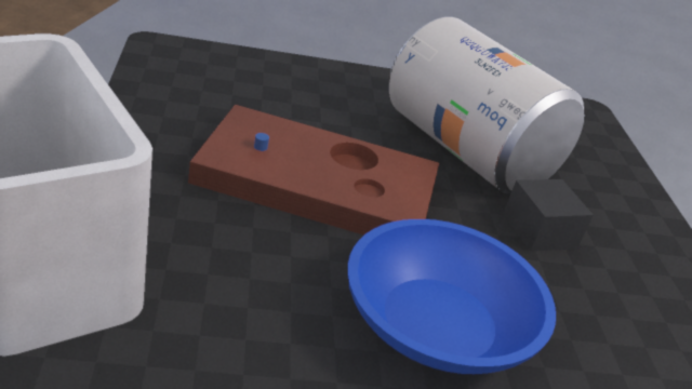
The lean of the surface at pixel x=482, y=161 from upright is 20 degrees.
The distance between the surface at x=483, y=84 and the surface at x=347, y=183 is 4.1 inches.
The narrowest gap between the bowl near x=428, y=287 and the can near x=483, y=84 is 2.6 inches.
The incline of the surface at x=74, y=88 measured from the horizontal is 90 degrees.
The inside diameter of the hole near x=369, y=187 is 0.7 inches.
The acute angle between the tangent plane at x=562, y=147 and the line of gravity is 0 degrees.
